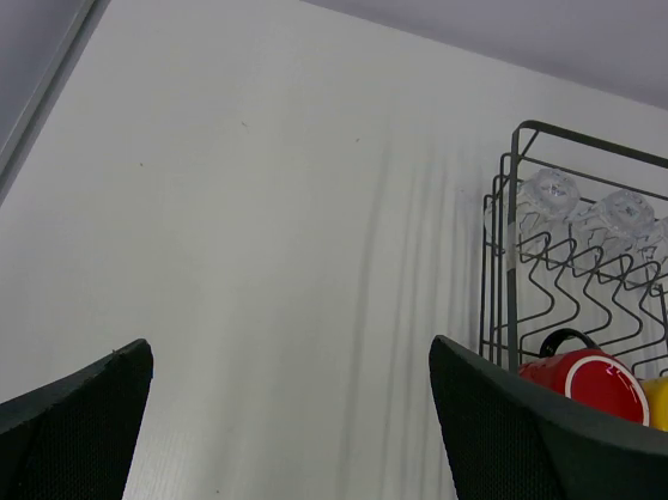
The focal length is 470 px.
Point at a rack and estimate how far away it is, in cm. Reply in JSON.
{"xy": [544, 284], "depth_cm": 50.0}
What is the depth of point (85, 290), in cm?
41.8
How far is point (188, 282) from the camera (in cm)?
43.6
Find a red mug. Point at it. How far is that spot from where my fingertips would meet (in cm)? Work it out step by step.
Where the fingertips would meet: at (286, 347), depth ≈ 14.9 cm
Red mug: at (587, 376), depth ≈ 34.7 cm
Ahead = object depth − fingertip depth = 34.7 − 14.9 = 19.8 cm
Right of the fingertips ≈ 22.3 cm
Down from the fingertips ≈ 4.7 cm
Total distance = √(ahead² + right² + down²) = √(19.8² + 22.3² + 4.7²) = 30.2 cm
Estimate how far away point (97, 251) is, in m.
0.433
